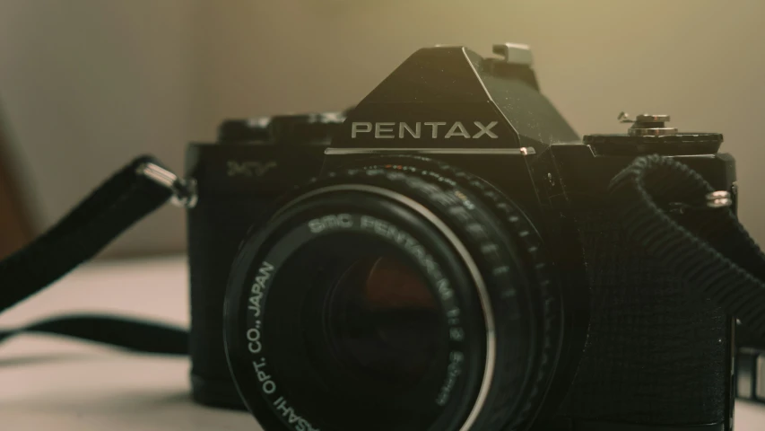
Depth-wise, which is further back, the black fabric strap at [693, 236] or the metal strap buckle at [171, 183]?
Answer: The metal strap buckle.
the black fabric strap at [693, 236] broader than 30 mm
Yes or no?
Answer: no
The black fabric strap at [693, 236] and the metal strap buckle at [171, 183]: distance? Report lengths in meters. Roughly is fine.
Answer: Roughly 0.14 m.
